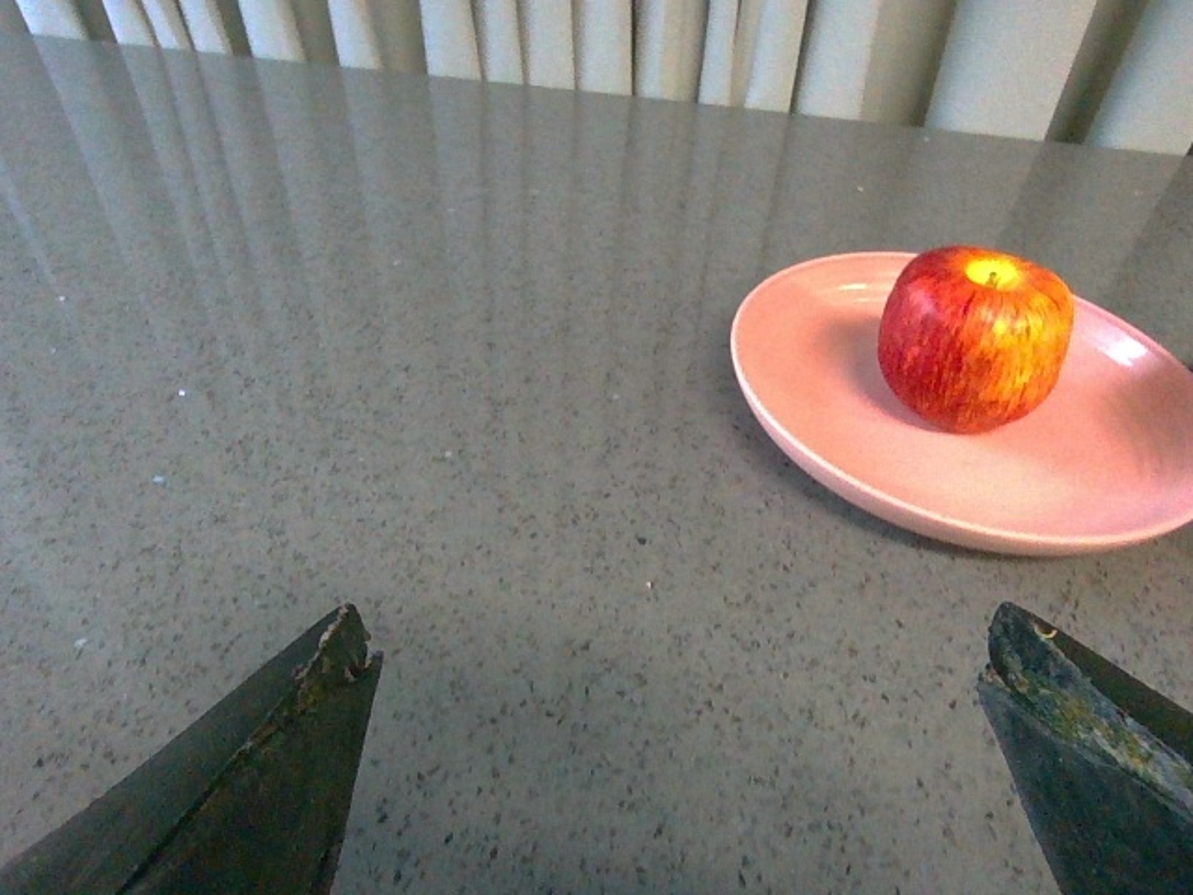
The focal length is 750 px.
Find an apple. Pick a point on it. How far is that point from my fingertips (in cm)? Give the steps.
Where the fingertips would meet: pixel (662, 614), depth ≈ 10.2 cm
Apple: pixel (975, 327), depth ≈ 26.9 cm
Ahead = object depth - fingertip depth = 26.9 - 10.2 = 16.7 cm
Right of the fingertips ≈ 12.9 cm
Down from the fingertips ≈ -6.9 cm
Total distance = √(ahead² + right² + down²) = √(16.7² + 12.9² + (-6.9)²) = 22.2 cm
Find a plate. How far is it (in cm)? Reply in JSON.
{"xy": [1091, 474], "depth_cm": 29.4}
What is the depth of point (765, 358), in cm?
33.1
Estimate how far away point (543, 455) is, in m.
0.300
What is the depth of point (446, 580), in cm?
25.1
